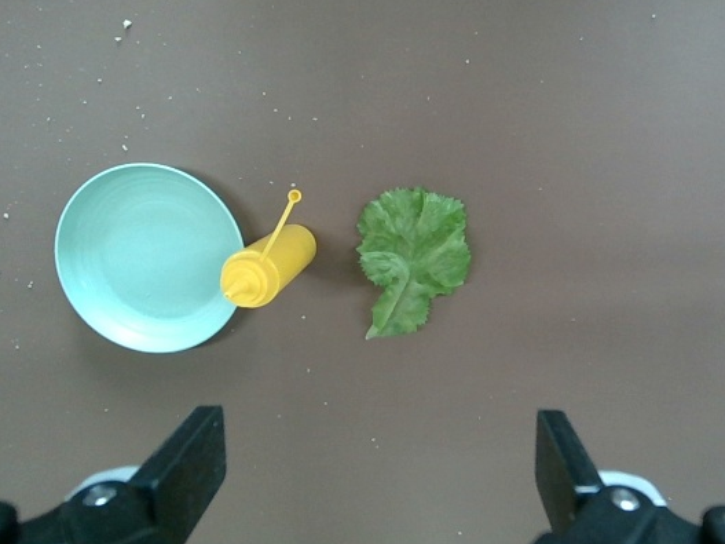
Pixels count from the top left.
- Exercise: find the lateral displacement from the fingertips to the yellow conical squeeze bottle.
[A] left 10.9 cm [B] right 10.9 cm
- [A]
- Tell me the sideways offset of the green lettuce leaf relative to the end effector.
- Right 0.9 cm
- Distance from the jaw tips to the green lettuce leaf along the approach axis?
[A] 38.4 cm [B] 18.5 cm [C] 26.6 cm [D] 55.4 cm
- [A]
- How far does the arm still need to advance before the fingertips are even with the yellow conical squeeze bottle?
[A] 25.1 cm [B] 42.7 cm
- [A]
